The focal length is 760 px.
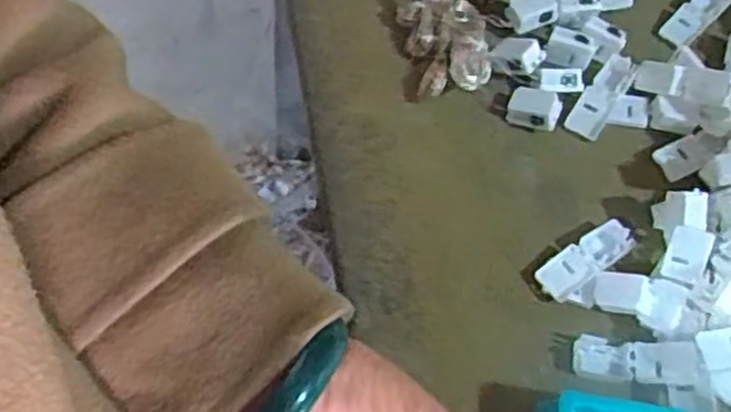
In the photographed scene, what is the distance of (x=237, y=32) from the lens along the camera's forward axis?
1.311 m

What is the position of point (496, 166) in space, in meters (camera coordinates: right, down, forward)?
(0.070, -0.021, 0.409)

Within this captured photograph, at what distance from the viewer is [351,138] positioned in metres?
0.409

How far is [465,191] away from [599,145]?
8.4 cm

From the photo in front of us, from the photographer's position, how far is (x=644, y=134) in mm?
427

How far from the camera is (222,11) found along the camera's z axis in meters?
1.305

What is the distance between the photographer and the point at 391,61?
1.422ft

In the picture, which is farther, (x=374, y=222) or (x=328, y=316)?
(x=374, y=222)

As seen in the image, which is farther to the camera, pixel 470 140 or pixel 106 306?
pixel 470 140

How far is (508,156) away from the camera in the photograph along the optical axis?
412 millimetres

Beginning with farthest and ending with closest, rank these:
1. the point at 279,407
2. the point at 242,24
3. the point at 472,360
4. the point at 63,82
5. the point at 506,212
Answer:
the point at 242,24, the point at 506,212, the point at 472,360, the point at 63,82, the point at 279,407

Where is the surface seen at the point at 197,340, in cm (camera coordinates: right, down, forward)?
(-5.4, 4.3, 24.5)

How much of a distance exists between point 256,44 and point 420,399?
113.5cm

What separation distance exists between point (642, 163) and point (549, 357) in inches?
5.00

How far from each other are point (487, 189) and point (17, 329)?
27.1cm

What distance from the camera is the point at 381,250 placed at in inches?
15.07

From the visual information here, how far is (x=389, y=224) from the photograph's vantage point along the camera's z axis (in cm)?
39.1

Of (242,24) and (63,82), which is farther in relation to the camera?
(242,24)

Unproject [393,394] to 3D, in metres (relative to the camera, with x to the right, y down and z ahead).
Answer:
(0.009, 0.061, 0.246)

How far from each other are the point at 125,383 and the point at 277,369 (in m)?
0.052

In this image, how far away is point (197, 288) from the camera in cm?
24.8

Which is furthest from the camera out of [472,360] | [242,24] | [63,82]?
[242,24]

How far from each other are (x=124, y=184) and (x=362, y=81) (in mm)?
194
